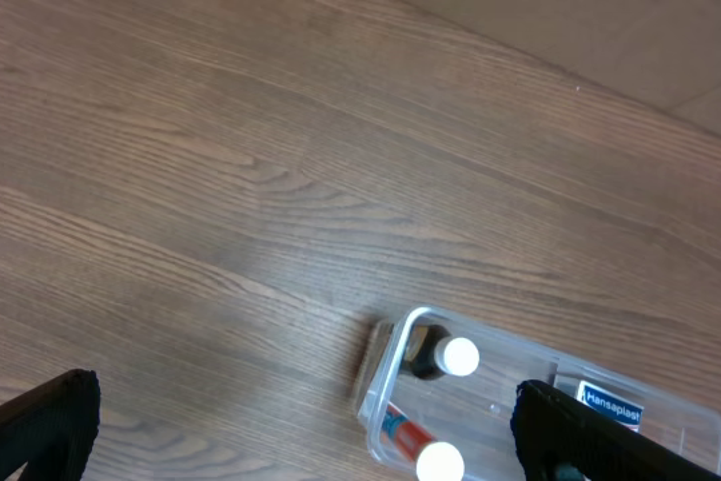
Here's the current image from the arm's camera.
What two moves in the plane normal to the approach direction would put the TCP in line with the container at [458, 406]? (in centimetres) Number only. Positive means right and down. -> (16.3, 28.6)
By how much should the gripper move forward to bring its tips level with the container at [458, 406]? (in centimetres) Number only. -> 26.3
